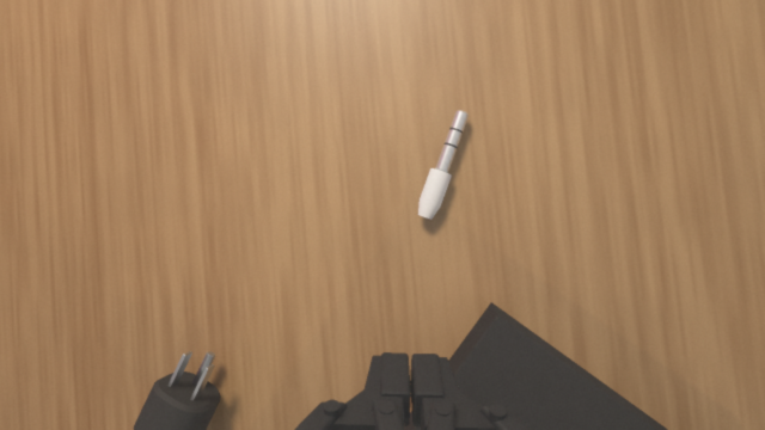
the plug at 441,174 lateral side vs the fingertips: Right.
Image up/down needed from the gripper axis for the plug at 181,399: Down.
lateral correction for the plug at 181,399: Left.
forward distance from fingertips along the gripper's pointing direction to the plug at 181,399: 4.0 centimetres.
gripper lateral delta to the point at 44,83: Left 19.8 centimetres.
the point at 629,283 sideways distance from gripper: Right 10.1 centimetres.
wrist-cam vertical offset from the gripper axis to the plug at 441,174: Up 4.4 centimetres.
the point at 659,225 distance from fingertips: 13.5 centimetres.
